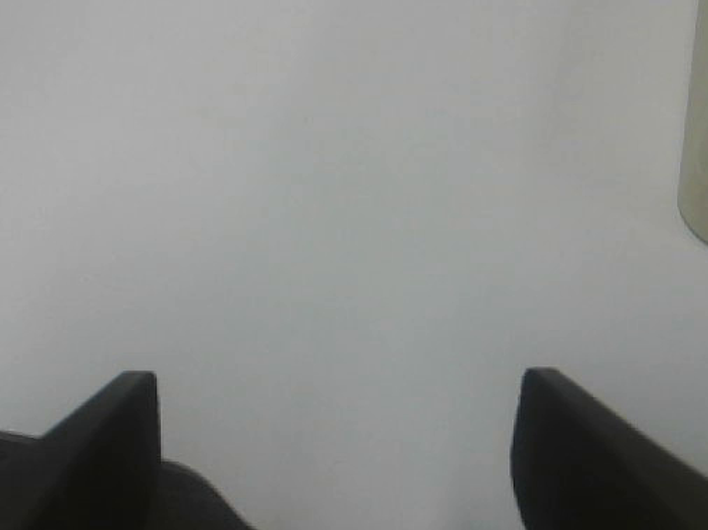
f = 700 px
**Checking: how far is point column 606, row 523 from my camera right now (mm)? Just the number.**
89

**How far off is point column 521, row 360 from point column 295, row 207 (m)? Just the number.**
0.15

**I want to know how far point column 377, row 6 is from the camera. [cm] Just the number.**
48

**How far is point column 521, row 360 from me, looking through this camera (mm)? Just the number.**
360

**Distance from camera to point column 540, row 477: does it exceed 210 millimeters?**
Nope

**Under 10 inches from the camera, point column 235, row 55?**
Nope

